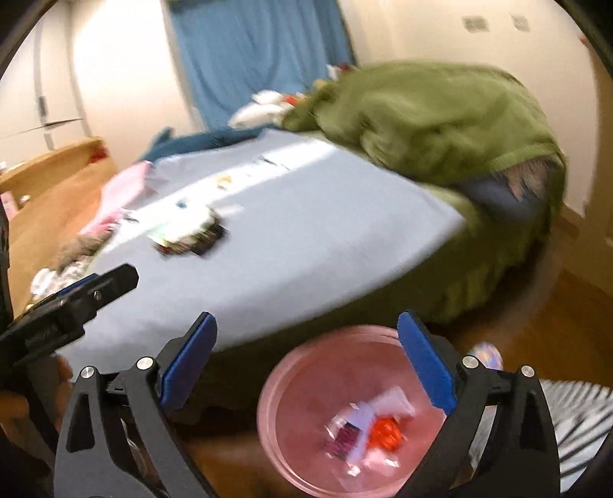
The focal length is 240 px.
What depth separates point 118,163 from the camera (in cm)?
119.7

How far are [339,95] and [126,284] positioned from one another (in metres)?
1.022

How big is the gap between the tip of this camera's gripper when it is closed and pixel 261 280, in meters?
0.194

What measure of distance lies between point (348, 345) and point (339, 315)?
0.194 ft

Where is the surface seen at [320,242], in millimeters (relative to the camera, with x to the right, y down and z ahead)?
(20, -13, 337)

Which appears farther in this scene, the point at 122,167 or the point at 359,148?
the point at 122,167

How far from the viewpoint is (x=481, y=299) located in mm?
480

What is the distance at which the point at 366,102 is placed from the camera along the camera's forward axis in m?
0.451

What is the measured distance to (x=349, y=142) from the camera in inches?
27.10

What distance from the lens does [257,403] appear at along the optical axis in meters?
0.458

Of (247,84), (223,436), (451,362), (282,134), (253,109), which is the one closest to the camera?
(451,362)

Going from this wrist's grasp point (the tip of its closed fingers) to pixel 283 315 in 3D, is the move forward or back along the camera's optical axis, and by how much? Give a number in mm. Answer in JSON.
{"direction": "forward", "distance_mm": 163}

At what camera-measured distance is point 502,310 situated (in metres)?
0.510

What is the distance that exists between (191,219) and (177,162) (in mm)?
1001

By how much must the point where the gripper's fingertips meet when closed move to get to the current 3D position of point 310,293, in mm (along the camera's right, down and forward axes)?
(3, 17, 168)

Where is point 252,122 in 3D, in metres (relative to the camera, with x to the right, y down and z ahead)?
(-0.402, -0.966, 1.535)

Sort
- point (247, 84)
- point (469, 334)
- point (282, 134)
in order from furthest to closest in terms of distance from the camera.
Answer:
1. point (247, 84)
2. point (282, 134)
3. point (469, 334)

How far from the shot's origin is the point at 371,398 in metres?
0.376

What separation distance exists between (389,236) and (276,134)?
1.145 meters

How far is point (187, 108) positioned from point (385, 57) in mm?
1549

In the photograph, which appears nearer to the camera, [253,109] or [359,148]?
[359,148]

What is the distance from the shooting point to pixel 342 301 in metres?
0.295

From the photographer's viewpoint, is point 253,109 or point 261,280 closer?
point 261,280

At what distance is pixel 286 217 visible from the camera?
1.405 ft

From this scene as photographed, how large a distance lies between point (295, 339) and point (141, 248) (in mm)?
486

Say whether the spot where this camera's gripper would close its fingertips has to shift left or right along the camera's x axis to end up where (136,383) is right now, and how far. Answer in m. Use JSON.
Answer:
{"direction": "left", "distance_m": 0.058}

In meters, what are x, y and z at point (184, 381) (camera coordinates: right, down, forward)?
(-0.048, 0.051, 0.073)
